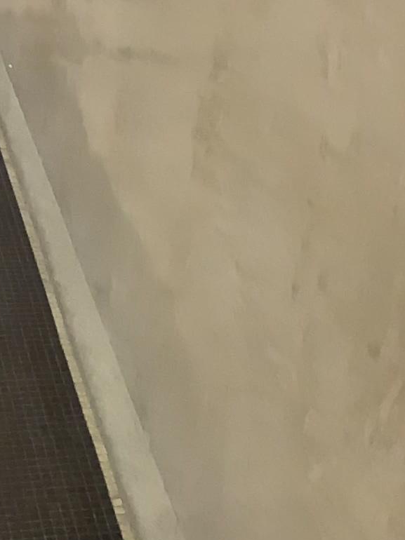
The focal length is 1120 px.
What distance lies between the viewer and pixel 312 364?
127 cm

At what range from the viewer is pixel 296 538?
4.34ft

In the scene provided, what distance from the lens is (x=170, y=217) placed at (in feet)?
5.68

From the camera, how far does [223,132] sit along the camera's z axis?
4.96 feet

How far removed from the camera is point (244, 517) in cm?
148

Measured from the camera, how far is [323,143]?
123cm

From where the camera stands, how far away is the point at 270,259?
1.37 metres

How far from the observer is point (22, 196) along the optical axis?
2820mm

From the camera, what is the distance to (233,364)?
1.50 metres
